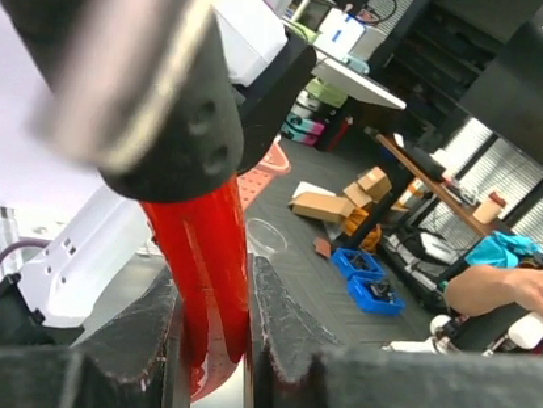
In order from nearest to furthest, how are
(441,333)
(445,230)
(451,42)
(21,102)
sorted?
(21,102) < (441,333) < (445,230) < (451,42)

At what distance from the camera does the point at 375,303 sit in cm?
296.0

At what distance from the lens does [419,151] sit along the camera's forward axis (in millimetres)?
2980

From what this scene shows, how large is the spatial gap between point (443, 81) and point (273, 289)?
16.037ft

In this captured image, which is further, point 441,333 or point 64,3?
point 441,333

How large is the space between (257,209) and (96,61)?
317.8 centimetres

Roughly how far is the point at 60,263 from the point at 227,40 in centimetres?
23.9

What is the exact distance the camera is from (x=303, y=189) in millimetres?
3765

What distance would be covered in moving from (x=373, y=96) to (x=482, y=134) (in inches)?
113.11

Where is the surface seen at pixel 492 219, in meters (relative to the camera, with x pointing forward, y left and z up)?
(2.792, -1.146, -0.082)

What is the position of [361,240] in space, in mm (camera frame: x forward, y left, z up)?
(3540, -598, -247)

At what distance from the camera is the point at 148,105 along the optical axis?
55 millimetres

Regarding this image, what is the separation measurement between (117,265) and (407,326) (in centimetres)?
289.2

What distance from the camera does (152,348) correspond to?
0.260ft

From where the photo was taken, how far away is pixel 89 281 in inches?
17.23

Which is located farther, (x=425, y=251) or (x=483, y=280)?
(x=425, y=251)

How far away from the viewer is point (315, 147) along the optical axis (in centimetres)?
473.4

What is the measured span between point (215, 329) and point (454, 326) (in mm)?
973

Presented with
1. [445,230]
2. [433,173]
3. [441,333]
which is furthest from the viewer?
[445,230]

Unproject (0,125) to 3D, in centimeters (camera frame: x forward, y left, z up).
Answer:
(65.7, 36.3, 10.6)

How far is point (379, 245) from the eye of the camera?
376.4 cm

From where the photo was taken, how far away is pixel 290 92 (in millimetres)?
391
